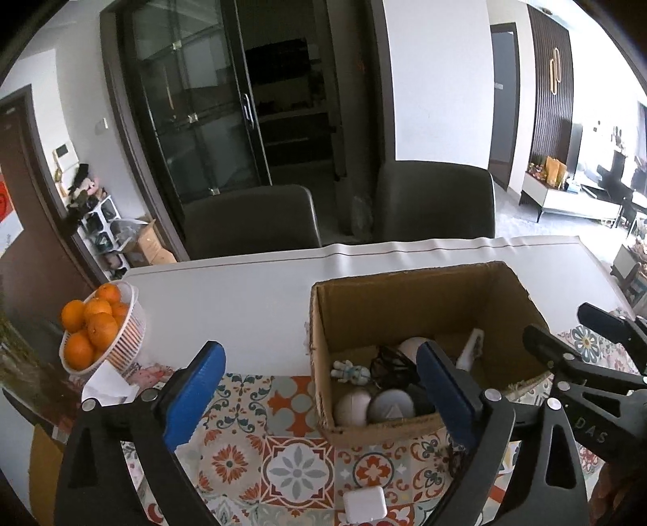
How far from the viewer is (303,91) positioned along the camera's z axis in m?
2.41

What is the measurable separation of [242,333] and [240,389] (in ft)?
0.35

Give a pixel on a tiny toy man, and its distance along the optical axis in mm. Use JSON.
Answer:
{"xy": [350, 371], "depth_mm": 303}

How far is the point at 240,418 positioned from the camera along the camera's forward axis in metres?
0.30

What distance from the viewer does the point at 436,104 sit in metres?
0.95

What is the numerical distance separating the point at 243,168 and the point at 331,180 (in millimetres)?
1447

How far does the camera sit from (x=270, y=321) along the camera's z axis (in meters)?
0.43

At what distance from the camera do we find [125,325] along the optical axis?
0.35 m

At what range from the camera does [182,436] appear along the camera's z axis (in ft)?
0.20

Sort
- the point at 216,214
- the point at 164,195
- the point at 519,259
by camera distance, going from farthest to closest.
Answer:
the point at 164,195 → the point at 216,214 → the point at 519,259

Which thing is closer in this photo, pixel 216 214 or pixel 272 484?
pixel 272 484

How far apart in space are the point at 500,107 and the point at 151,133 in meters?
3.96

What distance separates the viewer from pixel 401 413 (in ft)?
0.76

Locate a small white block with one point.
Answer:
(364, 504)

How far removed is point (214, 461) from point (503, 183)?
3.54 m

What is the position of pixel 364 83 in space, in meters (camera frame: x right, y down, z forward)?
(0.244, -1.066, 1.068)

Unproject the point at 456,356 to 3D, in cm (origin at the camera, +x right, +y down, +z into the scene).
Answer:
(19.9, 11.9, 31.2)

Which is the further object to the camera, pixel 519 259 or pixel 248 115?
pixel 248 115

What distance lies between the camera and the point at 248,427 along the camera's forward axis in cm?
28.9
